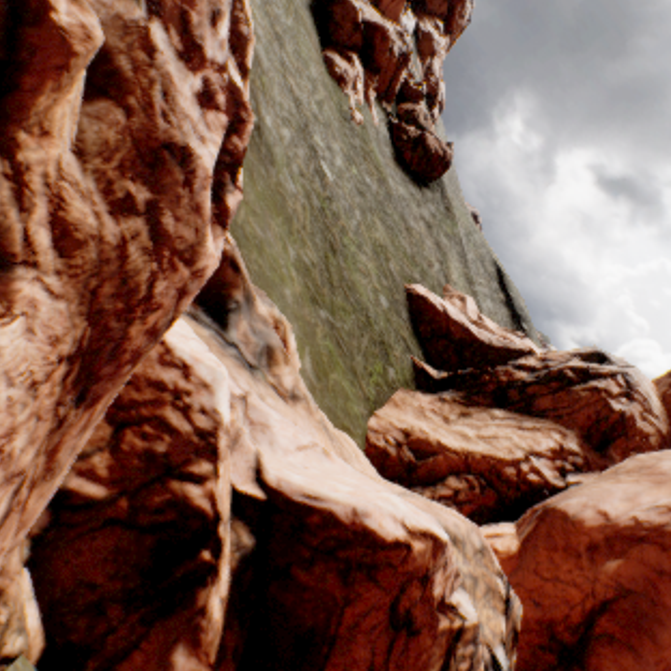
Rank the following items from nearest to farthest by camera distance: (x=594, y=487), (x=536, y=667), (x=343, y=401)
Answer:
(x=536, y=667) < (x=594, y=487) < (x=343, y=401)

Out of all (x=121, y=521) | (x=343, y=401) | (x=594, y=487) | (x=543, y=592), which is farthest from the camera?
(x=343, y=401)

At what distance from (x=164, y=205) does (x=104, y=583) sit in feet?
18.4

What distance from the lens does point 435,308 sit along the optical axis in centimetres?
4528

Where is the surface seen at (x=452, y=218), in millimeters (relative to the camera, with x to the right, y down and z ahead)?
(11203, -11174, 62995)

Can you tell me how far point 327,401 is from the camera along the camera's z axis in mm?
30698

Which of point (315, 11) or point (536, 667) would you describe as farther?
point (315, 11)

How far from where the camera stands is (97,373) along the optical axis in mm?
4243

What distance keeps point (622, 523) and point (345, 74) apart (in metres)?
40.6

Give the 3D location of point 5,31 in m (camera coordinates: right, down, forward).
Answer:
(-1.30, -1.24, 2.90)

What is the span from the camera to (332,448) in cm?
1620

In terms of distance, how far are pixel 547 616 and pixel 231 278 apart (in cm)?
1312

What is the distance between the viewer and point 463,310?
50.4 metres

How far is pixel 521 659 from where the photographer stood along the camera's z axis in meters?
19.4

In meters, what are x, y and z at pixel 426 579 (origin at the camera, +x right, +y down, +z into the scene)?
(1.50, 3.69, 11.04)

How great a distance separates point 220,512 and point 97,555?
149cm

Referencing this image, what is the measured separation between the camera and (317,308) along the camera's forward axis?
110ft

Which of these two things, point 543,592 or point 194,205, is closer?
point 194,205

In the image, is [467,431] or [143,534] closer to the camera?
[143,534]

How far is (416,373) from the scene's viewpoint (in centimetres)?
4046

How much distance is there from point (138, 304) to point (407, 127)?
58.9 m

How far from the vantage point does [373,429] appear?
32947 mm

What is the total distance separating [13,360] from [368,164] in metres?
48.8
